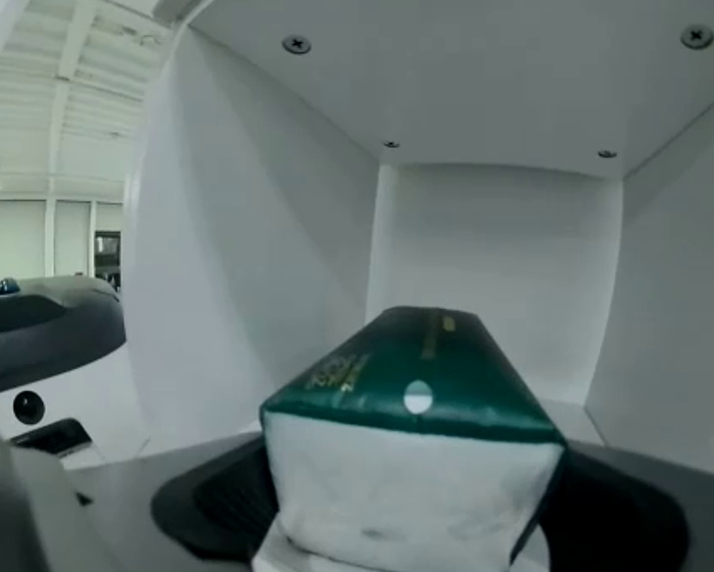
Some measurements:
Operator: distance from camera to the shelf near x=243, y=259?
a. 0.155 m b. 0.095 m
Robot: a
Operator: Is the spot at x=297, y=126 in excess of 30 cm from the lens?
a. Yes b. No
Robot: b
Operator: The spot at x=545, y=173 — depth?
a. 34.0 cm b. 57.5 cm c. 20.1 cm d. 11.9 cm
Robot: c
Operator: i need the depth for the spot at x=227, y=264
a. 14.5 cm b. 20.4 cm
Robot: a
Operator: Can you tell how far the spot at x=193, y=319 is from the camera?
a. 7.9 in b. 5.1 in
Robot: b
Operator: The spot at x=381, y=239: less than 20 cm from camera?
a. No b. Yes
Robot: a
